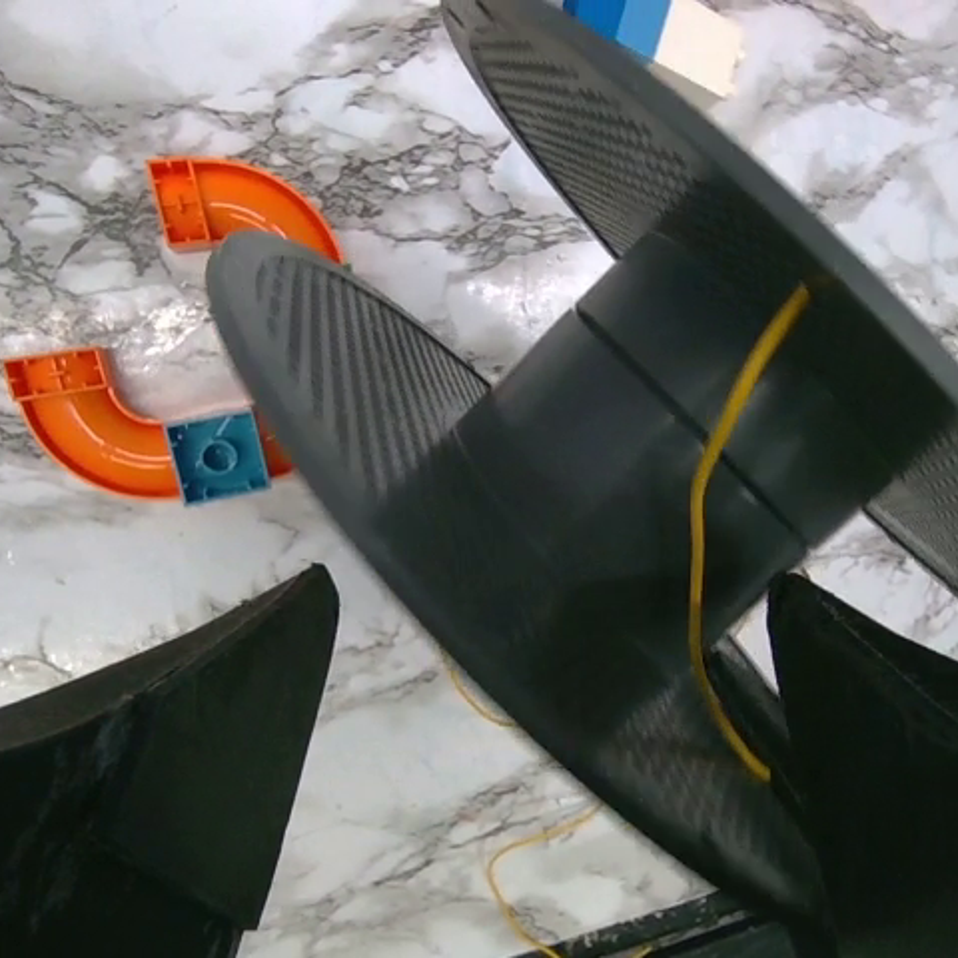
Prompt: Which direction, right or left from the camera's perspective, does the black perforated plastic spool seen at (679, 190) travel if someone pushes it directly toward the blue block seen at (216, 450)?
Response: left

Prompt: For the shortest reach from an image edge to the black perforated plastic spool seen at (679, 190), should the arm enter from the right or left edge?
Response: right

